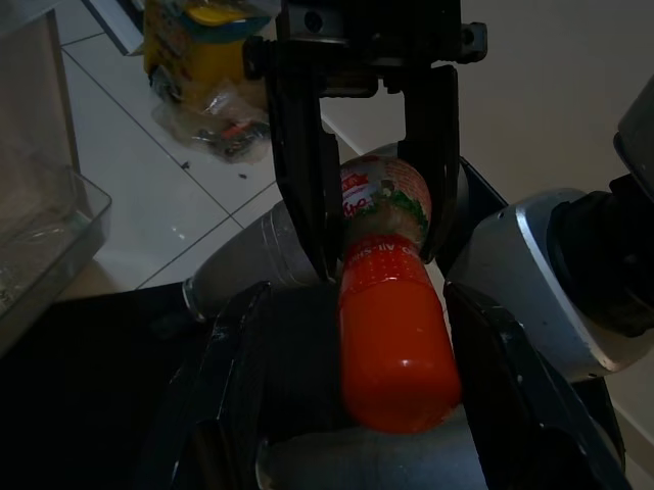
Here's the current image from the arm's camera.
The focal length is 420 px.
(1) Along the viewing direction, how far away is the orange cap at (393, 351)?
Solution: 0.087 metres
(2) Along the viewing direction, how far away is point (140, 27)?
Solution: 1.001 metres
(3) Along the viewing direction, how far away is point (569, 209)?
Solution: 0.261 metres
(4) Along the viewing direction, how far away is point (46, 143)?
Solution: 0.408 metres
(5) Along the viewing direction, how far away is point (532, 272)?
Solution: 0.253 metres
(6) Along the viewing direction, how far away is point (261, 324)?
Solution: 0.095 metres
